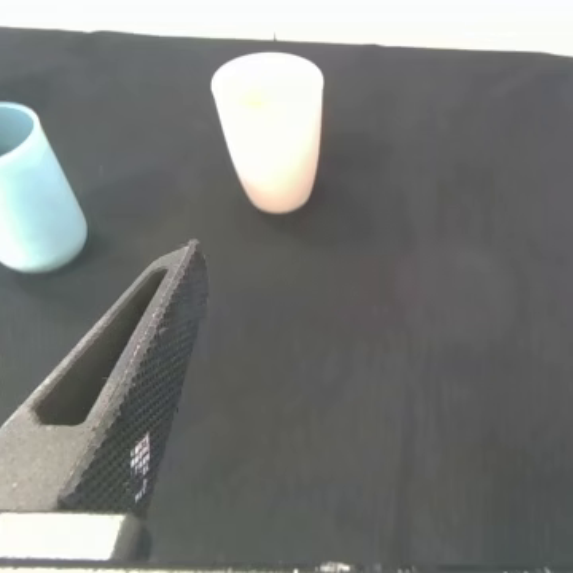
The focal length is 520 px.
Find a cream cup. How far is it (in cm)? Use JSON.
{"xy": [269, 131], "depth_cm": 35.5}
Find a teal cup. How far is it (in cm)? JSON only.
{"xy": [3, 182], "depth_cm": 31.6}
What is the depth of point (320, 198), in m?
0.449
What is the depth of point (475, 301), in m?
0.382
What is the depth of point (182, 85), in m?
0.562
